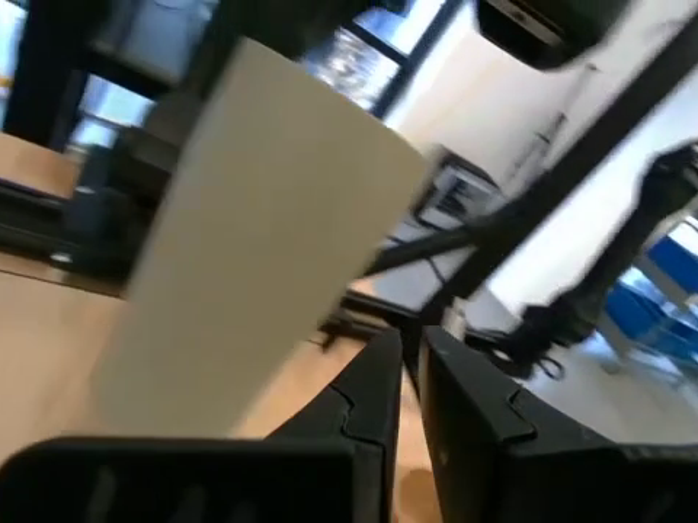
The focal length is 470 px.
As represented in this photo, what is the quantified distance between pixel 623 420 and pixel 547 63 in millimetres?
3296

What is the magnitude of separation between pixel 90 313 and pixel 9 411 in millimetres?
62

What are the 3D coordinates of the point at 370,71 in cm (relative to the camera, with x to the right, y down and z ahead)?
(15.3, -134.4, 334.5)

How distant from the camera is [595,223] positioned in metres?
2.92

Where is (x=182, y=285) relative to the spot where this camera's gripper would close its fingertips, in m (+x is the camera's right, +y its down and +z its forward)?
(-0.068, -0.013, 0.046)

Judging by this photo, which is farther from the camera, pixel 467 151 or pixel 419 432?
pixel 467 151

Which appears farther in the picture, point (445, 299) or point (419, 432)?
point (445, 299)

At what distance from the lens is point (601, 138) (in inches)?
18.73

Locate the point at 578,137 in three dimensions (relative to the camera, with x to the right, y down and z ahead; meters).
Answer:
(0.241, -0.130, 0.484)

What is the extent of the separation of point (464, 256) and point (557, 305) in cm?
24.5

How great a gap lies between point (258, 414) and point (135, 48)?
0.67 meters

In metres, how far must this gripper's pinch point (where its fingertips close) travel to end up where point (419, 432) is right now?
0.47

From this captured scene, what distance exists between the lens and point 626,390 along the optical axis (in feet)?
10.65

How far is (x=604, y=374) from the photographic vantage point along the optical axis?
10.758ft

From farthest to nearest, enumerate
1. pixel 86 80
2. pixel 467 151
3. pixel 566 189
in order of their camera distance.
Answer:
pixel 467 151, pixel 86 80, pixel 566 189

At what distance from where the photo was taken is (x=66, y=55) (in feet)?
2.15

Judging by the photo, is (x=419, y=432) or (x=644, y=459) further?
(x=419, y=432)

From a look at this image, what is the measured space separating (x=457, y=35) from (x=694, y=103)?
4.877ft

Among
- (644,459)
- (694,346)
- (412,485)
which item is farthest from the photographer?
(694,346)

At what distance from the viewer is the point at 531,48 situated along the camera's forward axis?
0.17 meters

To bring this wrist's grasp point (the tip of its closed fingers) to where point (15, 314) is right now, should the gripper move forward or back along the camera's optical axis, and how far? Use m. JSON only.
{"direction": "forward", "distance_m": 0.104}

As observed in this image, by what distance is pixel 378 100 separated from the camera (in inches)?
134.38

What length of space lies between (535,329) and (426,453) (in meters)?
0.32

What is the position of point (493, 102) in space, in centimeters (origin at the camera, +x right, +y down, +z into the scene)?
(97.5, -107.0, 313.3)

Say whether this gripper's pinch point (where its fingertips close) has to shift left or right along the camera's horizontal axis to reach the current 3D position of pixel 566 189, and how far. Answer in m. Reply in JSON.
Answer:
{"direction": "right", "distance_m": 0.223}

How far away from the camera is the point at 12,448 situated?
174 millimetres

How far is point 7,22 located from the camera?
638 millimetres
